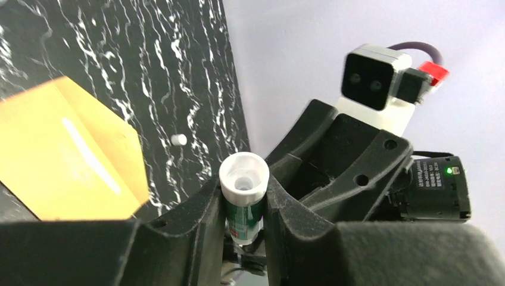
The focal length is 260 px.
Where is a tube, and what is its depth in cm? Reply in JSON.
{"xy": [244, 172], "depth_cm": 10.5}
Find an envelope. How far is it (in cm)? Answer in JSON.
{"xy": [72, 169], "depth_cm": 33.3}
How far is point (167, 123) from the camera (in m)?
0.494
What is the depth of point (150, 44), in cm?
46.8
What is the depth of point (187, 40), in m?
0.564
